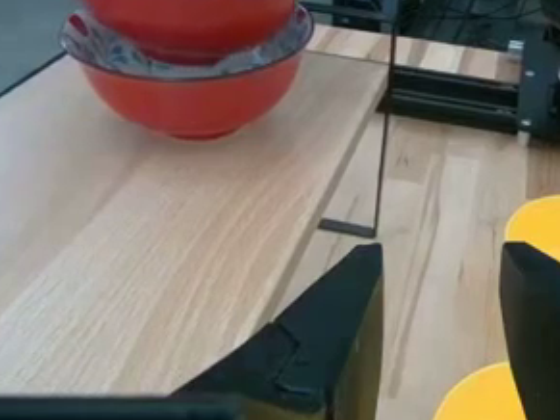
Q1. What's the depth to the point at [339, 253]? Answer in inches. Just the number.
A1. 18.7

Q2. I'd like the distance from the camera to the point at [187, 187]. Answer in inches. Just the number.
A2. 11.9

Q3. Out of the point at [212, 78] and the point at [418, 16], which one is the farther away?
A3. point at [418, 16]

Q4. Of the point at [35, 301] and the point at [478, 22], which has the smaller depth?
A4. point at [35, 301]

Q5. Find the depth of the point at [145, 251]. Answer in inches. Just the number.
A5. 10.6

